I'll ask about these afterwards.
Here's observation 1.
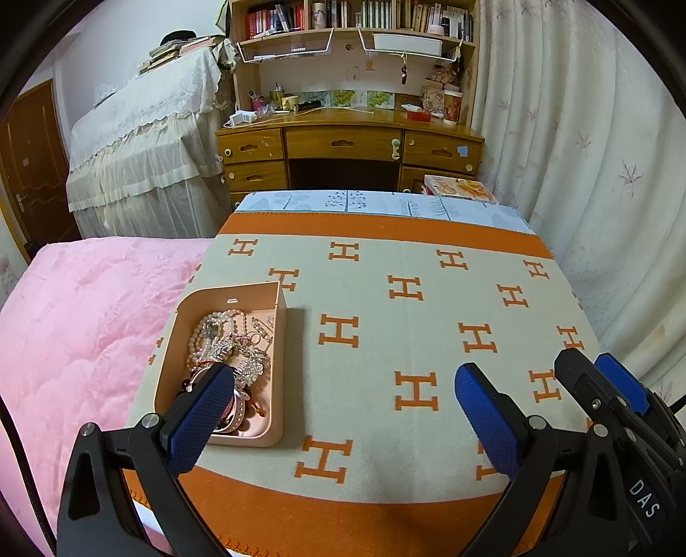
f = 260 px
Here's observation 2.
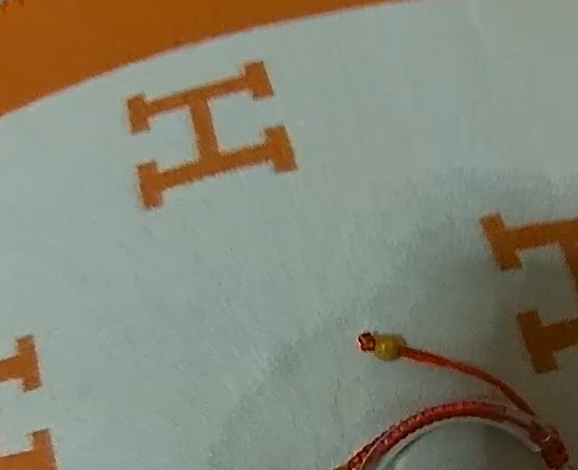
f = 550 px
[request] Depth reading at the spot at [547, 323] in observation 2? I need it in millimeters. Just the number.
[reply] 129
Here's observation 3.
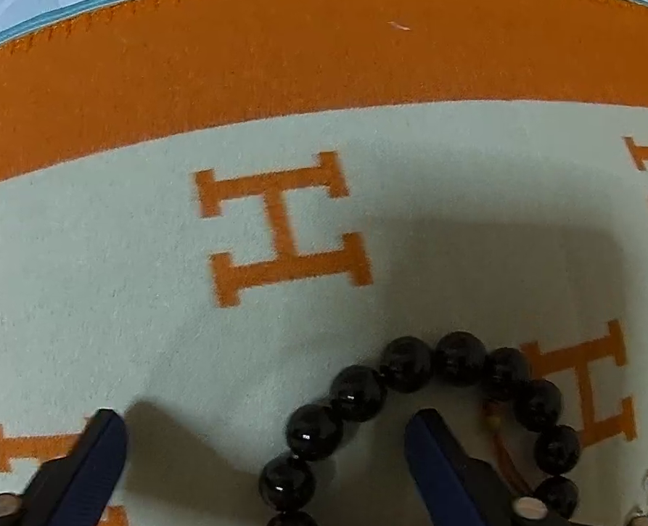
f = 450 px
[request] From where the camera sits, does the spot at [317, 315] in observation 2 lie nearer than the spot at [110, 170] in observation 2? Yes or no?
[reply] Yes.
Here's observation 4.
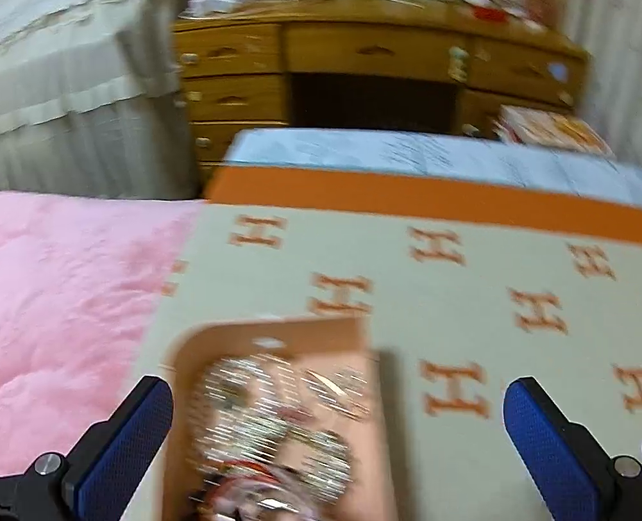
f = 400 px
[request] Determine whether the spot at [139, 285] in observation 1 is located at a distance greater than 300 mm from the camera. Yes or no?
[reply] Yes.
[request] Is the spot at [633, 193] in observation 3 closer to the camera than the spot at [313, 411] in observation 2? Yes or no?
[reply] No.
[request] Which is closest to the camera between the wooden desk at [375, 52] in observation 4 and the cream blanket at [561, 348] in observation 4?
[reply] cream blanket
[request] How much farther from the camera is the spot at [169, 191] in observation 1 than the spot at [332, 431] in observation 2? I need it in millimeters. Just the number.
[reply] 963
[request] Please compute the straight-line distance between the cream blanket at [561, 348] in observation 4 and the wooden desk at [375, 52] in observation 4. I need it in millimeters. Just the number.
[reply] 908
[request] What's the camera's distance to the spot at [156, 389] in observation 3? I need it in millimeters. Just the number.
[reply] 116
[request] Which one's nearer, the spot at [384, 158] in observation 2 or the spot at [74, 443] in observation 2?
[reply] spot at [74, 443] in observation 2
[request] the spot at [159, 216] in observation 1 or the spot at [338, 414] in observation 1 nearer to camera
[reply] spot at [338, 414] in observation 1
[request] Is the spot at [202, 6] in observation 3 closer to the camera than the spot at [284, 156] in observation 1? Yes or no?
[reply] Yes.
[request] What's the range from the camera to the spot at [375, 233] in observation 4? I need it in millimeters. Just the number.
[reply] 380
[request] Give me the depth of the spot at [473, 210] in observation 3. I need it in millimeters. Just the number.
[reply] 138
